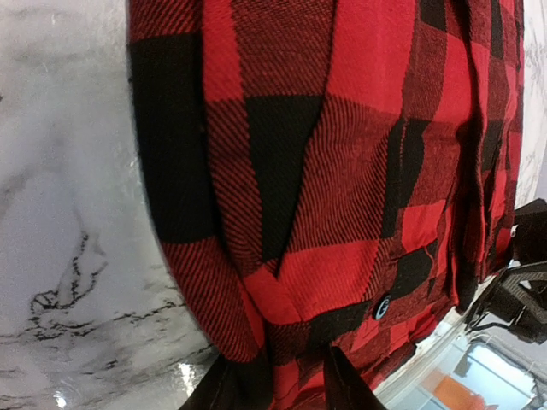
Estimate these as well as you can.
**How far is the point at column 149, row 281 from where the picture was taken, in centimeters?**
6.7

**How far is the point at column 167, row 397 from where the picture was taken, in centimeters?**
8.4

**How far is the point at column 326, row 292 from where the picture was taken, in centimeters?**
7.9

**How far is the point at column 454, row 26 from where the picture was taken, in centimeters?**
8.0

**How far is the point at column 455, row 215 from where the picture was taken, in centimeters?**
13.5

**How far is the point at column 101, row 301 from where the picture was taken, in centimeters?**
6.1

